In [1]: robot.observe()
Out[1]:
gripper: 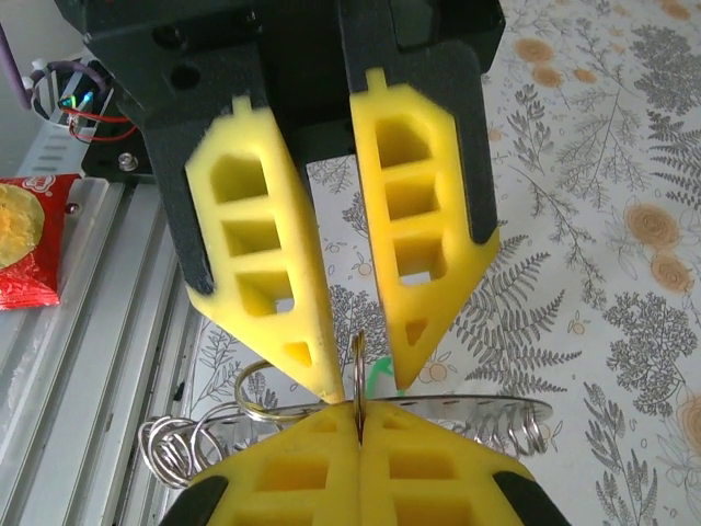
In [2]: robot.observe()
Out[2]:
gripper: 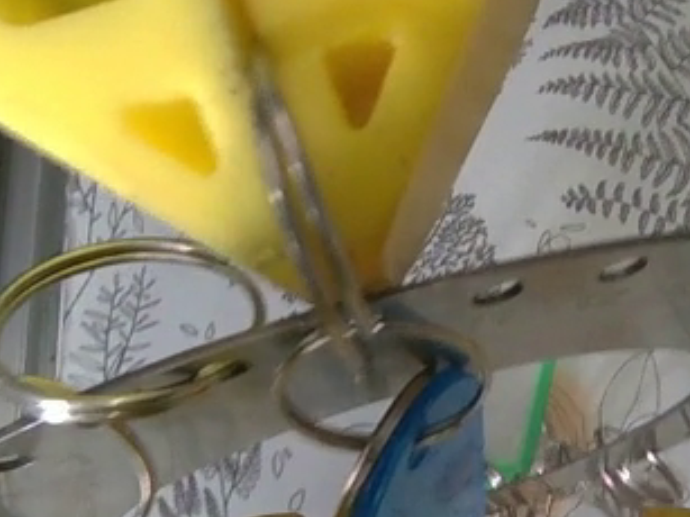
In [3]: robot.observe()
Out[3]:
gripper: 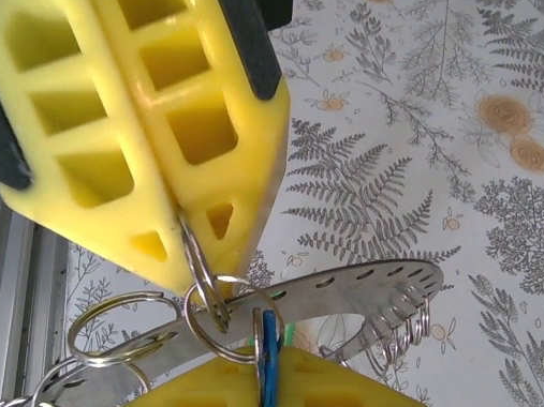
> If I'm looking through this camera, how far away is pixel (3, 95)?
~66 millimetres
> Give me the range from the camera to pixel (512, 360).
~224 millimetres
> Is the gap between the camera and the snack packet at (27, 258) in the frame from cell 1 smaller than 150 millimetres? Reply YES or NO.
NO
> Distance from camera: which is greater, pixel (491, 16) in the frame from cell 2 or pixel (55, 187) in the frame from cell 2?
pixel (55, 187) in the frame from cell 2
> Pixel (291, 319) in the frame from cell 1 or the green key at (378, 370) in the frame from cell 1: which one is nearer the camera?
pixel (291, 319) in the frame from cell 1
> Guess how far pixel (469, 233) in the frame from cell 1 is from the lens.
~88 millimetres
